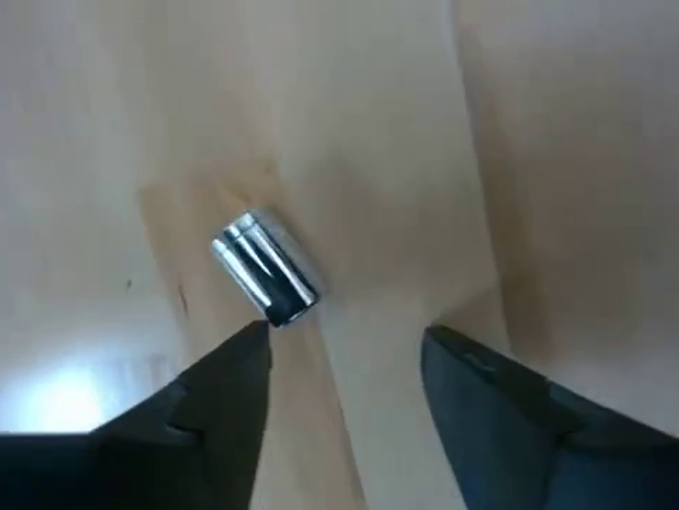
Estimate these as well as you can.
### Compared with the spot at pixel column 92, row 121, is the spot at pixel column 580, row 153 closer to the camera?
yes

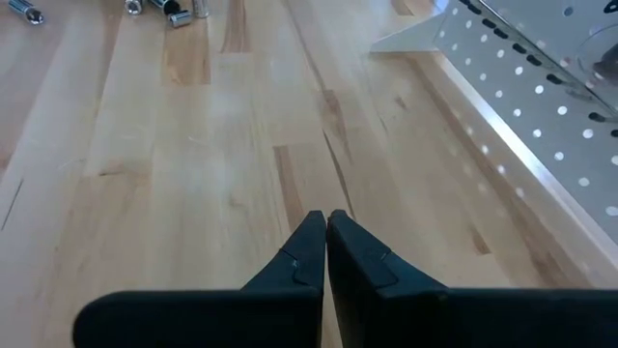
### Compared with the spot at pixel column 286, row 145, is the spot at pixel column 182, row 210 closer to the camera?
yes

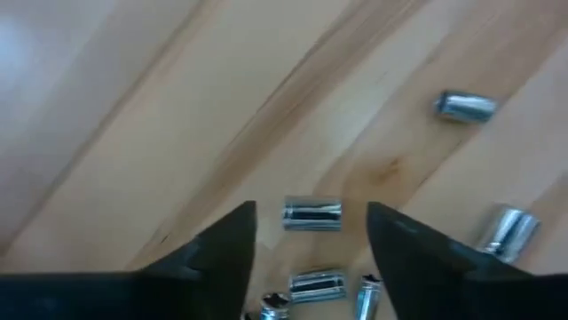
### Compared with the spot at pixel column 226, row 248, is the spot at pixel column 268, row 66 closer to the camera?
no

